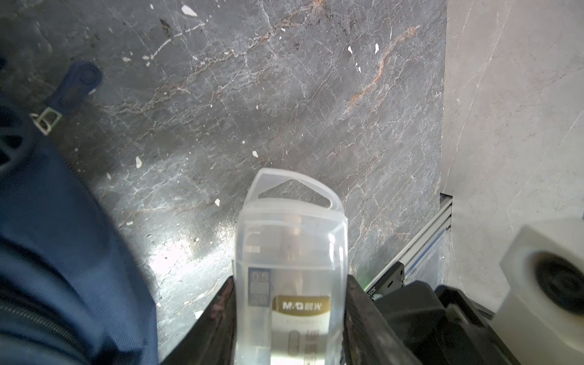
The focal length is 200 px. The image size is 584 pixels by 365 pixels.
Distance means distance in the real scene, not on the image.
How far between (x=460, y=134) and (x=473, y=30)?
16.5cm

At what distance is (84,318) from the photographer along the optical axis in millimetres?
109

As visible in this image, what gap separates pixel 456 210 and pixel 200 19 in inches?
22.33

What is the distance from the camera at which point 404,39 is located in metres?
0.27

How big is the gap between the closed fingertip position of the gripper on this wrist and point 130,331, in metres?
0.10

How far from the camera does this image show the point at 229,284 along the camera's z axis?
0.258 ft

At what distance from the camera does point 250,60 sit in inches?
6.55

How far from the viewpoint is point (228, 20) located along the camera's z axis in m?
0.15

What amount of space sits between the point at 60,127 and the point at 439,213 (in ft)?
1.86

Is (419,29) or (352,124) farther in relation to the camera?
(419,29)

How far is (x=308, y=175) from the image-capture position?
0.728 feet

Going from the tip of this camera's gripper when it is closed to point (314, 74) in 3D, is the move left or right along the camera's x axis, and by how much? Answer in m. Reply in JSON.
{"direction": "right", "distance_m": 0.024}

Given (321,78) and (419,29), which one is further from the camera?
(419,29)

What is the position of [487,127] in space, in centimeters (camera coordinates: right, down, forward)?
(35.5, -7.9, 36.9)

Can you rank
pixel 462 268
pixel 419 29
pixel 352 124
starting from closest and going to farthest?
pixel 352 124, pixel 419 29, pixel 462 268

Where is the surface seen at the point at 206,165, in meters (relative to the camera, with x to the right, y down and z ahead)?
(-0.067, -0.007, 0.162)

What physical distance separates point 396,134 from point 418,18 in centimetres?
14.7

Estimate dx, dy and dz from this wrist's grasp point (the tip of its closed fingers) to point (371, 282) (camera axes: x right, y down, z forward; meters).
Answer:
(0.132, 0.115, 0.241)

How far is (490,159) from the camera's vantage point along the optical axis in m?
0.38

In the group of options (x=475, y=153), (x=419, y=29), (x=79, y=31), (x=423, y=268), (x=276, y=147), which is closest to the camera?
(x=79, y=31)

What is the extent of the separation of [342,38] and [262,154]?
0.14m

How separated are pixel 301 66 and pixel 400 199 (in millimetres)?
262

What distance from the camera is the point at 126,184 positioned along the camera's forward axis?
0.14 meters

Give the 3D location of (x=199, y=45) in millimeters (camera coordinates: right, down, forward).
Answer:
(-66, -86, 145)

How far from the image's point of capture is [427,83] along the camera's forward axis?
0.32 metres

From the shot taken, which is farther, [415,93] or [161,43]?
[415,93]

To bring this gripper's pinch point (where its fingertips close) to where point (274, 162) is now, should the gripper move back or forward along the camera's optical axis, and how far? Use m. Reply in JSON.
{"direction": "forward", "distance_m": 0.102}
